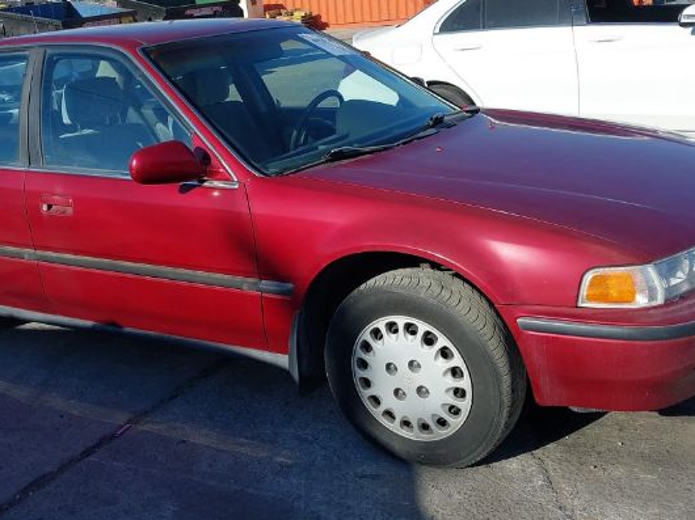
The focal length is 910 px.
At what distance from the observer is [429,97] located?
14.4ft

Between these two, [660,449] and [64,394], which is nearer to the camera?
[660,449]

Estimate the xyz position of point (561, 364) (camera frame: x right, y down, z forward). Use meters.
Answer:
(0.67, 0.33, 2.90)

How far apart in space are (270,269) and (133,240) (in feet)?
2.18

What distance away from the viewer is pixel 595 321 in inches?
111

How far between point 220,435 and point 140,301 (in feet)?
2.14

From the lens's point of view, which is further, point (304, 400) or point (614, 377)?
point (304, 400)

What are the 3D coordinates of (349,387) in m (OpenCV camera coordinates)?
(0.01, 0.45, 3.27)

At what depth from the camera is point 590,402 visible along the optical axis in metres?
2.95

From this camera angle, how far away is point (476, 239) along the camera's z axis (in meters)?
2.92

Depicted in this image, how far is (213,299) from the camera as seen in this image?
11.6ft

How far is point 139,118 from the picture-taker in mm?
3731

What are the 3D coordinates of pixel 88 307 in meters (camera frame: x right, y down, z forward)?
(-1.15, 0.21, 3.97)

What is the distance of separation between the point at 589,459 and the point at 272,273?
1.30 metres

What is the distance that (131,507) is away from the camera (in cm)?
315

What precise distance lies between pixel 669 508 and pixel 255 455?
1.45 m

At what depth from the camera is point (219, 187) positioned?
134 inches

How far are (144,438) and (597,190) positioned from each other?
1.99 meters

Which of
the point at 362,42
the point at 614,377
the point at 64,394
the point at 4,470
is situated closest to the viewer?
the point at 614,377

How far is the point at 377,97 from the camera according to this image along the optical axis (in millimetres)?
4117

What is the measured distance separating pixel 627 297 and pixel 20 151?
2696 millimetres

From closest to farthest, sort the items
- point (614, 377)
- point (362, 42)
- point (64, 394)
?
point (614, 377), point (64, 394), point (362, 42)

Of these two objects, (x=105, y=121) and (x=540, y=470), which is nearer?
(x=540, y=470)
